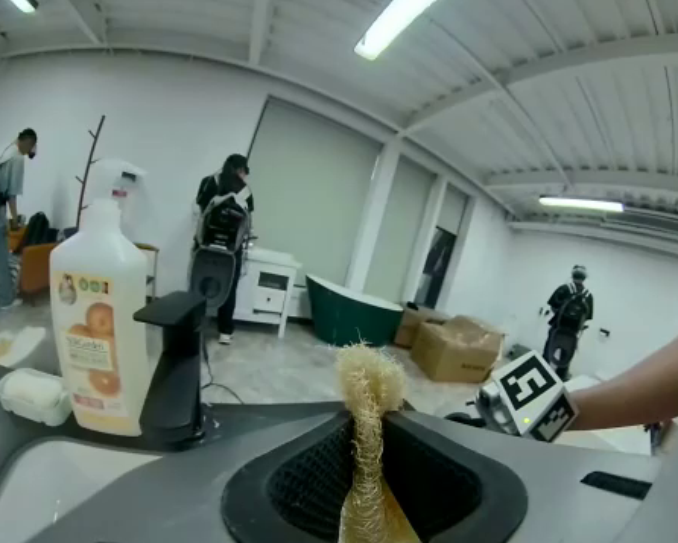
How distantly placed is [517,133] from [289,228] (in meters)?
2.904

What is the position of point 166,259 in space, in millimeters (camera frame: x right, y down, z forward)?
(-1822, -166, 2195)

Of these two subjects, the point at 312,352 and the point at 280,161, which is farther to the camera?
the point at 280,161

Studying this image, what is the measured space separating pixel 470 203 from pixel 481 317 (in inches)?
87.22

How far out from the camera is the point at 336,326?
236.2cm

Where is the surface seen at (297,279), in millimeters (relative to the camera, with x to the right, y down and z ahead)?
(-526, 91, 2904)

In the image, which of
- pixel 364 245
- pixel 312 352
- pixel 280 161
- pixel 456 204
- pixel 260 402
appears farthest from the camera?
pixel 456 204

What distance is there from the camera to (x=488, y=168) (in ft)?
9.952

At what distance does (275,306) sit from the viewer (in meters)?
2.210

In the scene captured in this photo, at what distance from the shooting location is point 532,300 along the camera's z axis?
335.9cm

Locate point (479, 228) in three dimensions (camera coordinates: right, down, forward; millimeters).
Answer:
(2432, -801, 3607)

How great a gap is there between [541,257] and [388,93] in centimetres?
376.5

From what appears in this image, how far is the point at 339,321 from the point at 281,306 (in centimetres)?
60.6

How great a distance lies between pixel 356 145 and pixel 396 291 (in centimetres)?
214.7

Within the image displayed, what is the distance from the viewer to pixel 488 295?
155.98 inches

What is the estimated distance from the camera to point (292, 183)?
8.809 ft

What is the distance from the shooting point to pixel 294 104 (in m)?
2.483

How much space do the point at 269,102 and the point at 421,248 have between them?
2790mm

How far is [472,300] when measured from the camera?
3.814m

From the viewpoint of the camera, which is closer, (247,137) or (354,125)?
(247,137)

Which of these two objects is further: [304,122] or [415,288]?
[415,288]

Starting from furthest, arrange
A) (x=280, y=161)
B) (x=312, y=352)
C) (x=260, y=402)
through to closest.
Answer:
1. (x=280, y=161)
2. (x=312, y=352)
3. (x=260, y=402)

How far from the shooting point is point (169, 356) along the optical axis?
20.2 centimetres
